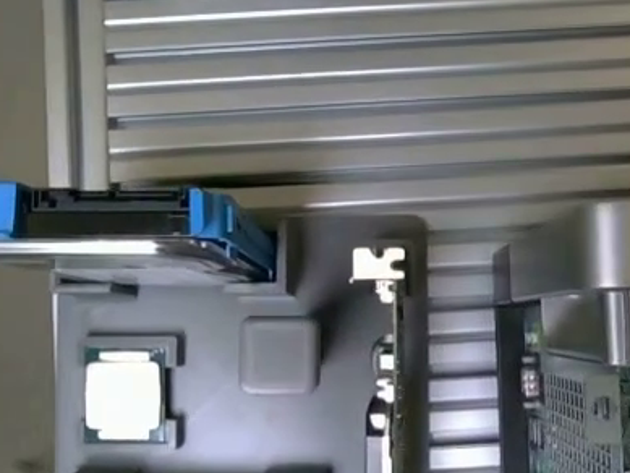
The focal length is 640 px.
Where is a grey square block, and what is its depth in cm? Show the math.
Location: (277, 344)
Edges: (240, 356), (319, 356)
Span in pixels = 319 − 240 = 79 px
True span ≈ 2.9 cm
Depth = focal length × true span / span in pixels = 640 × 2.9 / 79 = 23.5 cm
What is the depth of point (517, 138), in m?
0.38
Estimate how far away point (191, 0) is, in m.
0.38
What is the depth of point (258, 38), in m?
0.38
